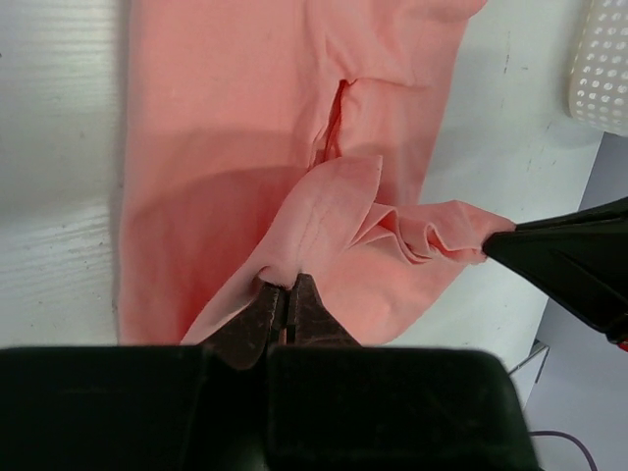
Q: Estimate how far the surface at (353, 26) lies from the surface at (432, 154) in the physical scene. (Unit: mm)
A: 130 millimetres
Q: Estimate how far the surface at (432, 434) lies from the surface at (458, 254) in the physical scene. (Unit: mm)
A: 204 millimetres
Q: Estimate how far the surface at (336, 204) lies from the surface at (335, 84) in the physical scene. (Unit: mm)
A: 80 millimetres
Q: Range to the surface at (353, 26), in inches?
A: 7.8 inches
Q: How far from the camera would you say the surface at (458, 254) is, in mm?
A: 219 millimetres
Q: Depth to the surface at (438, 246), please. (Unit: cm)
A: 21.1 centimetres
